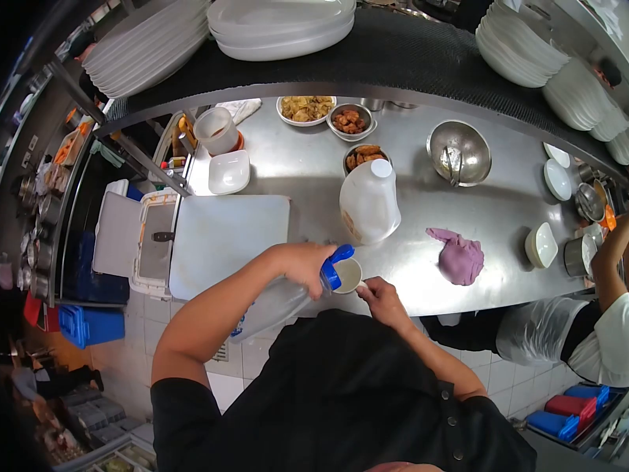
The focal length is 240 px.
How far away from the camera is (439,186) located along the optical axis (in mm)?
768

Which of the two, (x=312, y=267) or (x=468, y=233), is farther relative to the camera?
(x=468, y=233)

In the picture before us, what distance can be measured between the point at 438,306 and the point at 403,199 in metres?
0.37

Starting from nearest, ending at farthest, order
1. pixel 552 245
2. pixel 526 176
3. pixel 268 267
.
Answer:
1. pixel 268 267
2. pixel 552 245
3. pixel 526 176

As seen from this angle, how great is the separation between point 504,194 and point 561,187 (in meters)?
0.48

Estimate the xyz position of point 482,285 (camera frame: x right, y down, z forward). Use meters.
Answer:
(0.581, 0.176, 0.684)

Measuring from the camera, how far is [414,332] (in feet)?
1.41

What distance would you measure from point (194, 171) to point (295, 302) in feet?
2.31

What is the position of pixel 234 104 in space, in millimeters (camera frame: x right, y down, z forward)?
(-357, -554, 882)

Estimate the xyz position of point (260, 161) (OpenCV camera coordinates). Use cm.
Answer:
(-20.4, -27.3, 85.4)

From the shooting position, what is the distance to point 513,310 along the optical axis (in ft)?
2.20

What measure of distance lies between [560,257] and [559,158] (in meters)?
0.59

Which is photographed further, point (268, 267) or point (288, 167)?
point (288, 167)

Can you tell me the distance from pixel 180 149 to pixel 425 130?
125.6cm

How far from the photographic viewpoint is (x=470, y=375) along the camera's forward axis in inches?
13.88

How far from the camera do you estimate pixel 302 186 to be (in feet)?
2.56

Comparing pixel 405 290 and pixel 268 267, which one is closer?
pixel 268 267

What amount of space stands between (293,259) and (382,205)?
0.781 ft

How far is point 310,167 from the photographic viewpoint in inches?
31.89

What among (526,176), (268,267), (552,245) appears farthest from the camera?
(526,176)

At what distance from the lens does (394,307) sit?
0.45 m

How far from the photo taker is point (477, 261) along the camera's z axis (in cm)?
64.6

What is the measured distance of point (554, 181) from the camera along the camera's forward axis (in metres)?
0.72
